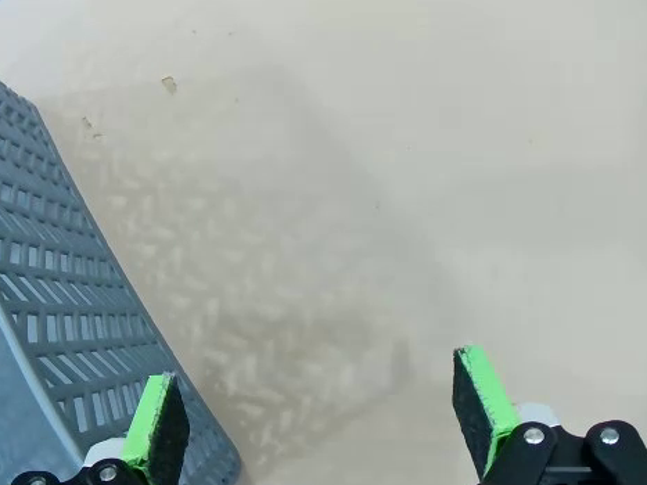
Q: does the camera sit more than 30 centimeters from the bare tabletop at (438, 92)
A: nope
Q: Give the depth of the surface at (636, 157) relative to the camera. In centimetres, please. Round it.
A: approx. 24 centimeters
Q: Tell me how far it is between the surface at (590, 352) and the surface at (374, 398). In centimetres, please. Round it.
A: approx. 12 centimeters
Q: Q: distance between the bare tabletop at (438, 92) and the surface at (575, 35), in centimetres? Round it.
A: approx. 10 centimeters
